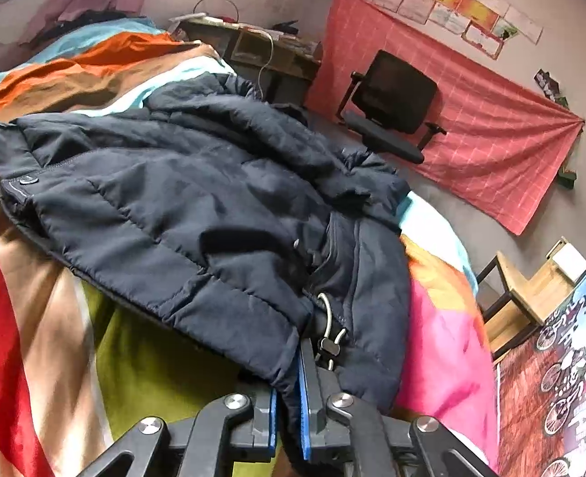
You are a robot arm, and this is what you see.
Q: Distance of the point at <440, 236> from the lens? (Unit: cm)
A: About 50.2 centimeters.
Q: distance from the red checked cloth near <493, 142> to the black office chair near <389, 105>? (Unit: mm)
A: About 753 millimeters.
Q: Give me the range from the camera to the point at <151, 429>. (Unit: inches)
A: About 2.1 inches.
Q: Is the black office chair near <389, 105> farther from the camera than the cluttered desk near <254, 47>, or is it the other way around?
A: The black office chair.
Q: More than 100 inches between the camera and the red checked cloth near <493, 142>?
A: No.
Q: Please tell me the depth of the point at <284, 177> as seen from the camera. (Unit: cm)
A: About 29.8 centimeters.
